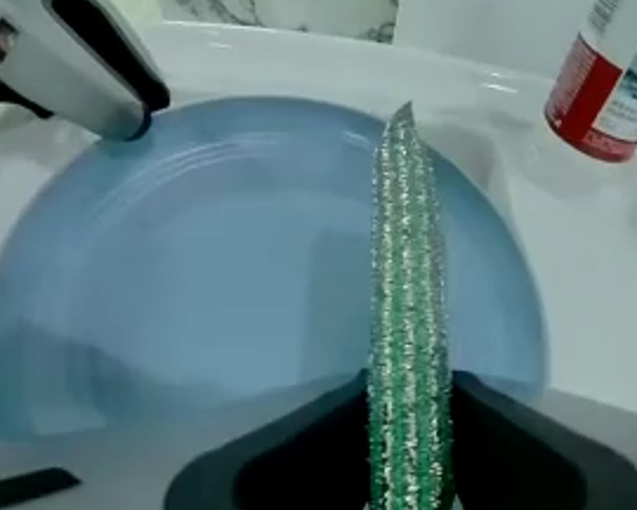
### Depth of the spot at pixel column 213, row 430 from the viewer?
A) 15.3cm
B) 9.8cm
C) 23.9cm
A) 15.3cm

### Which object has the greater depth, the spot at pixel column 359, row 145 or the green sparkly scrubber at column 402, row 298?
A) the spot at pixel column 359, row 145
B) the green sparkly scrubber at column 402, row 298
A) the spot at pixel column 359, row 145

### Does the plate at column 220, row 279 or the spot at pixel column 562, row 301 sit farther from the camera?
A) the plate at column 220, row 279
B) the spot at pixel column 562, row 301
A) the plate at column 220, row 279

### How far back from the lens is the spot at pixel column 237, row 225?
A) 40.6cm
B) 19.9cm
B) 19.9cm

### Please report the distance between the lens and the spot at pixel column 409, row 178.
A) 17.5cm
B) 11.0cm
C) 6.9cm
B) 11.0cm

### How far away does the spot at pixel column 336, row 126 sit from the point where this was shot?
A) 14.0cm
B) 21.3cm
B) 21.3cm

### Quick one: depth of the spot at pixel column 152, row 428?
A) 4.2cm
B) 7.8cm
C) 14.2cm
C) 14.2cm

